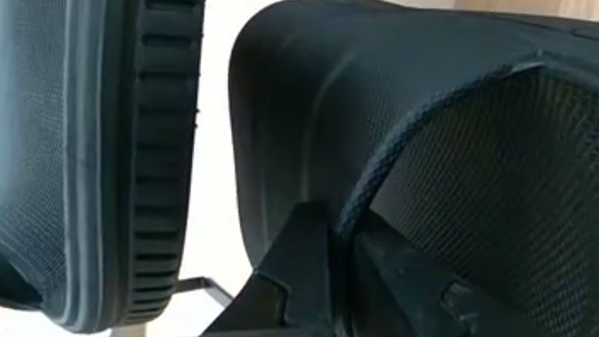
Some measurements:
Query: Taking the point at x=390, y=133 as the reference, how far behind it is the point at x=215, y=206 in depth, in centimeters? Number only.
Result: 31.9
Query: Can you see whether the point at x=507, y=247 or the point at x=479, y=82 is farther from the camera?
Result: point at x=507, y=247
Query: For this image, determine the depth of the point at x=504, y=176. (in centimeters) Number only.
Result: 11.7
